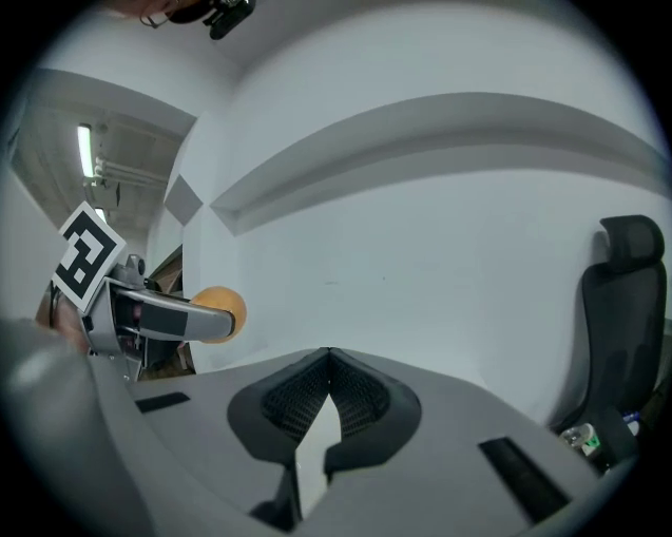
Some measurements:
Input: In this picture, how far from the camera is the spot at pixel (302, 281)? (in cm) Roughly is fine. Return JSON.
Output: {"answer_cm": 58}
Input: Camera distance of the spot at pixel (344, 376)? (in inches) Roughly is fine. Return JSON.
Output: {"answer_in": 4}
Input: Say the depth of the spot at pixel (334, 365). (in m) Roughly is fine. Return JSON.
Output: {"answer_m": 0.10}
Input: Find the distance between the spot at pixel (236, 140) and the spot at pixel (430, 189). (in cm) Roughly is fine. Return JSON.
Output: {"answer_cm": 89}
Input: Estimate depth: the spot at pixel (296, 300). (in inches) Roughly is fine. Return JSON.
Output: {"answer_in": 23}
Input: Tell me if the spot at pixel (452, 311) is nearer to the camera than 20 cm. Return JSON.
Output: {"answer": false}
